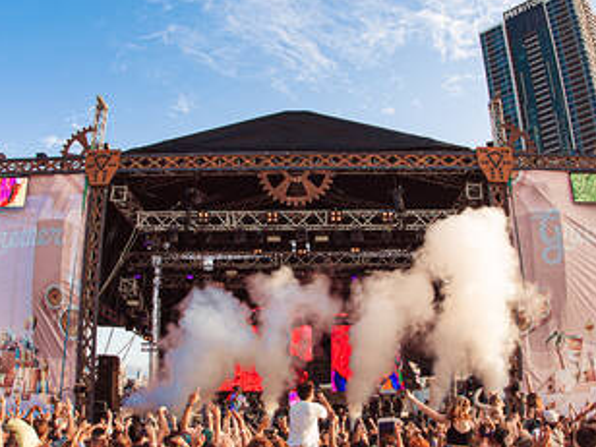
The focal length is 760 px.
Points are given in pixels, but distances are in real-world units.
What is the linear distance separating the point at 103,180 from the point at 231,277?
6.78 metres

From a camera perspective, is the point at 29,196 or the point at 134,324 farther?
the point at 134,324

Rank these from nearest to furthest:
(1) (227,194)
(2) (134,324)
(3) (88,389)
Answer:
1. (3) (88,389)
2. (1) (227,194)
3. (2) (134,324)

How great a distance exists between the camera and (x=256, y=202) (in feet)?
67.0

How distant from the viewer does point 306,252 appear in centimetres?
2013

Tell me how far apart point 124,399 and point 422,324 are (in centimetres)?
1061

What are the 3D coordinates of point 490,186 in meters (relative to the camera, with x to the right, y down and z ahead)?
(4.76, -0.91, 18.69)

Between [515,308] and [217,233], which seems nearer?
[515,308]

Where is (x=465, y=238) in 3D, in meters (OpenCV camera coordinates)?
(4.25, 0.40, 19.18)

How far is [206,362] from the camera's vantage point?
23.7 meters

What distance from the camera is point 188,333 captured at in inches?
948

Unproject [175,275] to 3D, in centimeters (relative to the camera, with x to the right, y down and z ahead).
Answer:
(-393, 167, 2415)

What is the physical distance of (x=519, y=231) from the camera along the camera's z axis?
19.0 m

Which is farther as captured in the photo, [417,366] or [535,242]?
[417,366]

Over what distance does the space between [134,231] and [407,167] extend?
755 cm

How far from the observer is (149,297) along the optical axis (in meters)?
26.6

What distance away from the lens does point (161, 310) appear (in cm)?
2612

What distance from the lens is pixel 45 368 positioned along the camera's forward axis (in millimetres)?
18018

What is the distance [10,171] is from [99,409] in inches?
255

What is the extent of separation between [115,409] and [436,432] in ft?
47.1

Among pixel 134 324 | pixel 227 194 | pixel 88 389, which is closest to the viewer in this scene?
pixel 88 389

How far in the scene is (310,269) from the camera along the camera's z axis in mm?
23251

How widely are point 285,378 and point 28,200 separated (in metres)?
9.81
